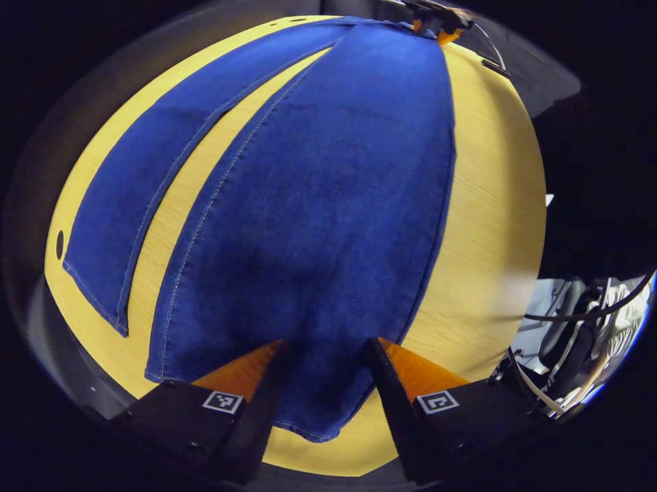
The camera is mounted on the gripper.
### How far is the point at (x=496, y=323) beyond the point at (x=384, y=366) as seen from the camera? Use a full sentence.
From the camera, the point at (x=496, y=323) is more distant than the point at (x=384, y=366) by 2.6 centimetres.

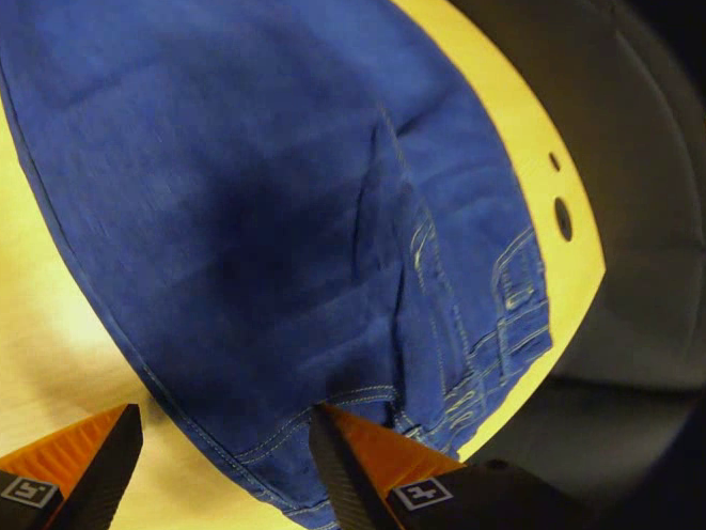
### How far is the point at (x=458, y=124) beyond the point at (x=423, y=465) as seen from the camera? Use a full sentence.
From the camera, the point at (x=458, y=124) is more distant than the point at (x=423, y=465) by 15.4 centimetres.

